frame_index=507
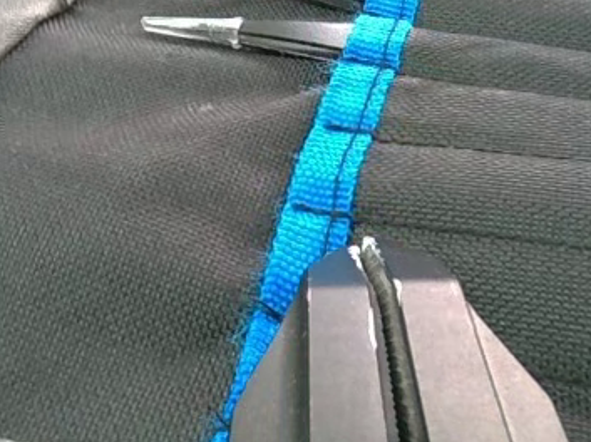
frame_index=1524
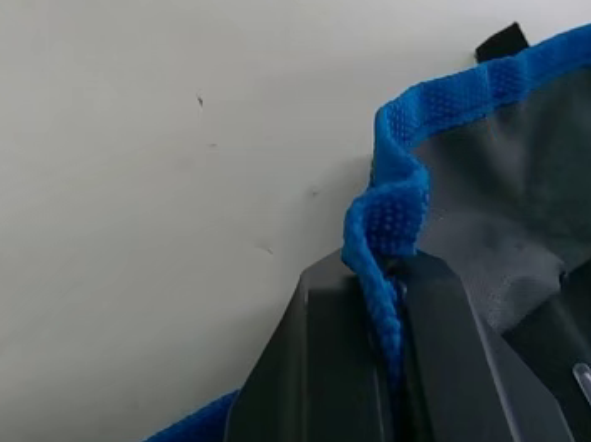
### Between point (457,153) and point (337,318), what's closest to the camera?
point (337,318)

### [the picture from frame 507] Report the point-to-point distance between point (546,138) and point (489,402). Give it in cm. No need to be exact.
7 centimetres

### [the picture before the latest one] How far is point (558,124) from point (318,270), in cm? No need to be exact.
7 centimetres

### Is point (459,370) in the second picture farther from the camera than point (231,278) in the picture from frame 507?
no

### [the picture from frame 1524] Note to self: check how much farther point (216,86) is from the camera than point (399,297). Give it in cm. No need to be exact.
5 centimetres

